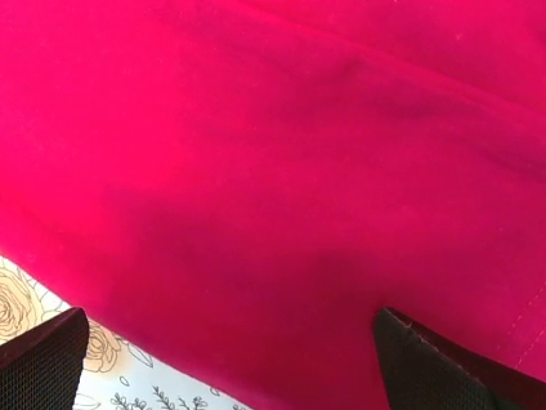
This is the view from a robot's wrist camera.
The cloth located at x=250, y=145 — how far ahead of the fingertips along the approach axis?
About 0.038 m
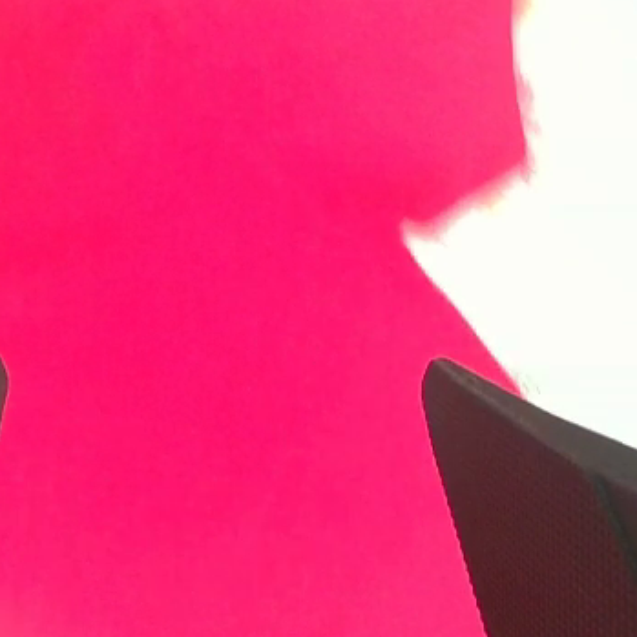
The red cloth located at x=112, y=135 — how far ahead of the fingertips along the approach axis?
About 0.143 m
